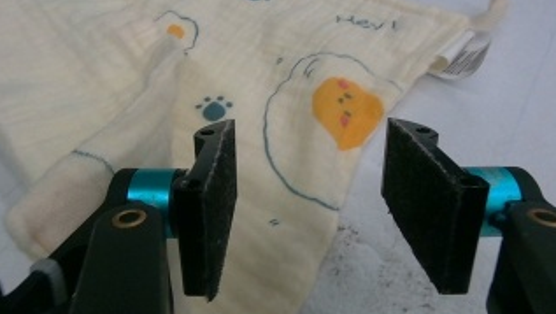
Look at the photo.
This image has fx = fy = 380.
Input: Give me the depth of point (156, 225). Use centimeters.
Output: About 6.4 cm
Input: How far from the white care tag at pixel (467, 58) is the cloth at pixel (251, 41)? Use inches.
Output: About 4.3 in
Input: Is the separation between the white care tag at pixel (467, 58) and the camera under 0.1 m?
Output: No
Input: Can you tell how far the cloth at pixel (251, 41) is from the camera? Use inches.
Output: About 7.8 in
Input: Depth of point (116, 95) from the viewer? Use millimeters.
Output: About 173 mm
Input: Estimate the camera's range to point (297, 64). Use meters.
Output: About 0.188 m
